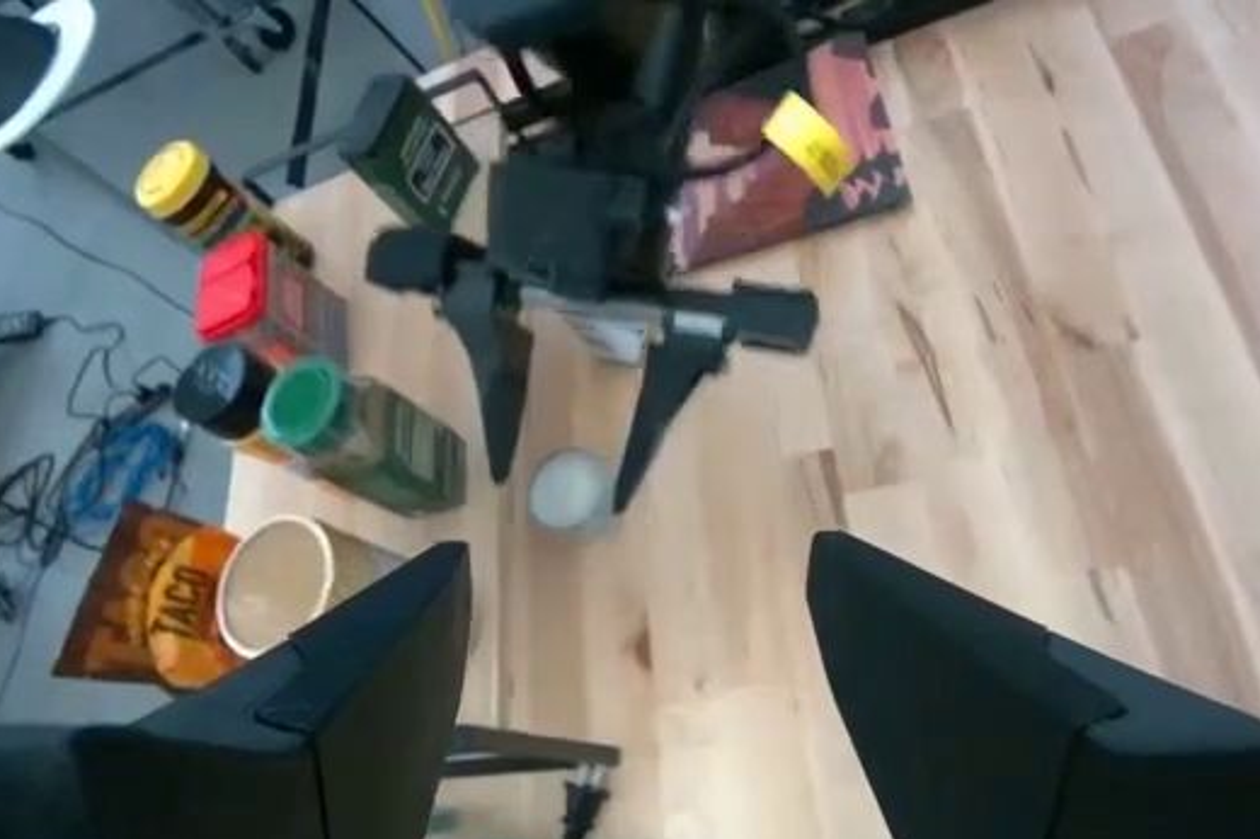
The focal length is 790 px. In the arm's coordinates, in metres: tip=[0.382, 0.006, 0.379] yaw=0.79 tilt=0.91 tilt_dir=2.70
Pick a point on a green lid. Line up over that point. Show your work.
Green lid: pixel (306, 391)
Spot straight below the gripper: (879, 788)
Offset right in the image ≈ -0.190 m
Offset up in the image ≈ 0.147 m
Image right, in the arm's axes = (cos(yaw), sin(yaw)) = (cos(0.79), sin(0.79)) = (0.704, 0.710)
Image up, in the arm's axes = (-sin(yaw), cos(yaw)) = (-0.710, 0.704)
Move = offset right × image right + offset up × image up = -0.190 × (0.704, 0.710) + 0.147 × (-0.710, 0.704) = (-0.238, -0.031) m
Target = tip + move = (0.382, 0.006) + (-0.238, -0.031) = (0.144, -0.025) m
Length of the move = √((-0.238)² + (-0.031)²) = 0.240 m
Already lined up (within 0.02 m)? 0.240 ≥ 0.02, so no
